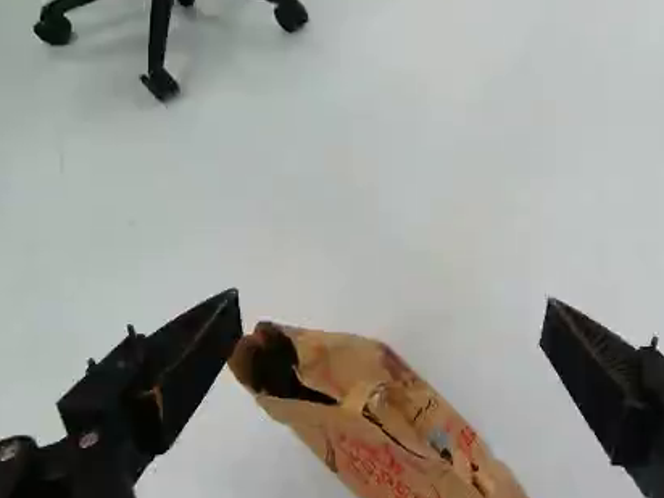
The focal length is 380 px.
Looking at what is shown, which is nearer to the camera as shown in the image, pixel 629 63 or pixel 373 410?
pixel 373 410

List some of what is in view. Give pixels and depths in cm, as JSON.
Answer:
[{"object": "bag", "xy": [400, 460], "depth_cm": 41.4}]

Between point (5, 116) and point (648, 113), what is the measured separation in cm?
157.1

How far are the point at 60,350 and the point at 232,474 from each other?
15.74 inches

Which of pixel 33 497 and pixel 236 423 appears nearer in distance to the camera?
pixel 33 497

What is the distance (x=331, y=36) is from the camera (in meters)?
1.005

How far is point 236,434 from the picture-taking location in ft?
2.354

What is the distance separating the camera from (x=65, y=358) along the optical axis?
2.627ft

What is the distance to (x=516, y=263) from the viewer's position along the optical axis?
2.442ft

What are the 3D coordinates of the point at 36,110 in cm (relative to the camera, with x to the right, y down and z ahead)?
(-70.5, -33.9, 101.2)

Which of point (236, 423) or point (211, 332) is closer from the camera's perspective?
point (211, 332)

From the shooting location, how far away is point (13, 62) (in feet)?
3.541

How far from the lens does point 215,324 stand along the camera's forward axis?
0.170 m

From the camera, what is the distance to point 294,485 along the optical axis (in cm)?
67.8

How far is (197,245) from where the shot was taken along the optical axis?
84.2 centimetres

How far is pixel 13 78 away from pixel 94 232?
1.756ft

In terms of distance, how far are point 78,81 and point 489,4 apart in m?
1.107

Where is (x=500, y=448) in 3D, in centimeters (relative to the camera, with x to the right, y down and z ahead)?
(28.7, 33.9, 64.8)
